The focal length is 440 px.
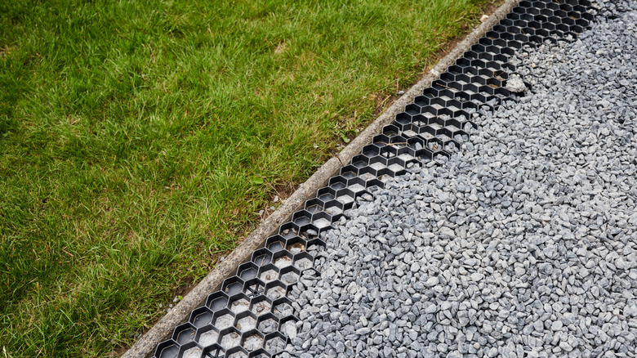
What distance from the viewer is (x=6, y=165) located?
3.13 metres

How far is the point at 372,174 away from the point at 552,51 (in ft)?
7.52

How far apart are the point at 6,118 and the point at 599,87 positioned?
4.71 meters

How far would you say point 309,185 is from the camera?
121 inches

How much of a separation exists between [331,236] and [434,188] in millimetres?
771

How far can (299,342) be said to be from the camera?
7.70 ft

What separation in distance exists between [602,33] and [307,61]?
2.82 meters

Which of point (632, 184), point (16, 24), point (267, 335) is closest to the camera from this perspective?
point (267, 335)

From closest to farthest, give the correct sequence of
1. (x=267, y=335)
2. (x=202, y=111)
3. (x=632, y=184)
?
(x=267, y=335) < (x=632, y=184) < (x=202, y=111)

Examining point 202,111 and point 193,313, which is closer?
point 193,313

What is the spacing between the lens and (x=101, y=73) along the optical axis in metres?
3.75

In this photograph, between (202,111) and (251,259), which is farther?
(202,111)

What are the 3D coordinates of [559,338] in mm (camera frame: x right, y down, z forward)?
(1210, 801, 2213)

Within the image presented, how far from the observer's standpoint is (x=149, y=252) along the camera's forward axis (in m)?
2.70

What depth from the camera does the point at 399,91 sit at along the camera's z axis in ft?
12.4

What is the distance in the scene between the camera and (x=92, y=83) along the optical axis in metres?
3.69

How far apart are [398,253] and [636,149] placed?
6.35 feet

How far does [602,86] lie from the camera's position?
11.8 ft

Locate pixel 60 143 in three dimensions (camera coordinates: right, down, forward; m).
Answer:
(-1.92, -0.26, 3.29)

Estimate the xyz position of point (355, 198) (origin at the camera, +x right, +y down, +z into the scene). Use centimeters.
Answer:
(25, 13, 302)

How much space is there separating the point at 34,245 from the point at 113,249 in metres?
0.50

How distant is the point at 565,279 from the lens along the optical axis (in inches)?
94.8
